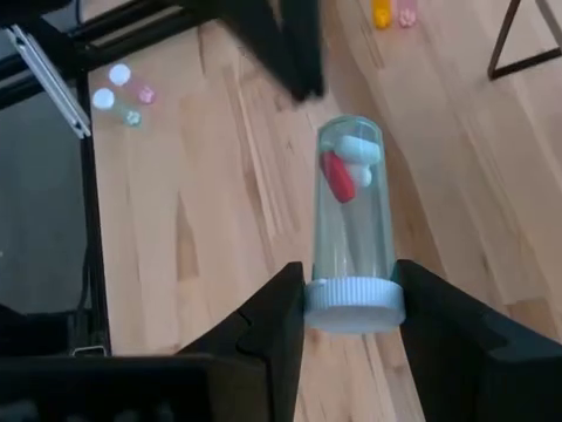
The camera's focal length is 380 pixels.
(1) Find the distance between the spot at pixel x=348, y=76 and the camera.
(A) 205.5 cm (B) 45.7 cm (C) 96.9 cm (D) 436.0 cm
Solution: (B)
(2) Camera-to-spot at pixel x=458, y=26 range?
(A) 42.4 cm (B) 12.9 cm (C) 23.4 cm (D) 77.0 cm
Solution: (A)
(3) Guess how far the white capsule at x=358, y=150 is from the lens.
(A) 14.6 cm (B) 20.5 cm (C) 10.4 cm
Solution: (C)
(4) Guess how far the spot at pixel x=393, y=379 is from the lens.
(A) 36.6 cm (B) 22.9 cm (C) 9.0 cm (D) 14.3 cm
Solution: (A)
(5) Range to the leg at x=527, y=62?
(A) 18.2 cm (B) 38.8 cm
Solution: (B)
